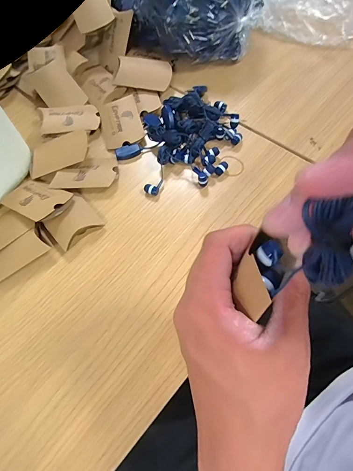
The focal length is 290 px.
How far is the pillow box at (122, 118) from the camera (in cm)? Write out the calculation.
Opposite edges: (117, 99), (131, 143)
Real size ~ 6.8 cm
Size in the image = sqrt((131 - 117)**2 + (143 - 99)**2) = 46 px
Depth = focal length * real size / size in the image = 290 * 6.8 / 46 = 42.9 cm
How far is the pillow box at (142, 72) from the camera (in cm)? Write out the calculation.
Opposite edges: (116, 70), (171, 78)
Real size ~ 8.6 cm
Size in the image = sqrt((171 - 116)**2 + (78 - 70)**2) = 56 px
Depth = focal length * real size / size in the image = 290 * 8.6 / 56 = 44.5 cm
